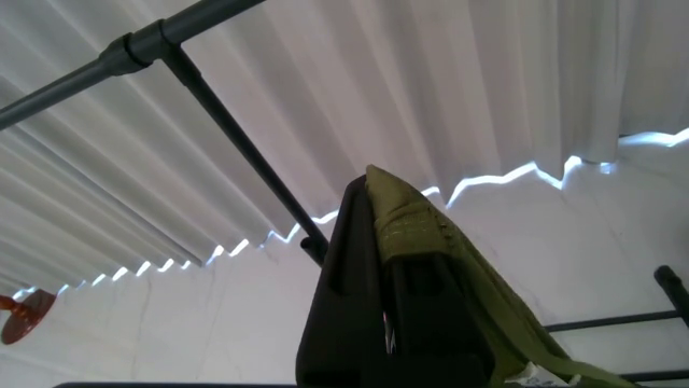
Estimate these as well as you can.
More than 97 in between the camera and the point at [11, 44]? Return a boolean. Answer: false
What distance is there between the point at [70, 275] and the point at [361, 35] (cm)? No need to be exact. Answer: 235
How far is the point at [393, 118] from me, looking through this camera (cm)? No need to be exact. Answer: 126
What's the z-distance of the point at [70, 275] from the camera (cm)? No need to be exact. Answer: 218
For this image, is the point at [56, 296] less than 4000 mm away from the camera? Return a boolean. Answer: true
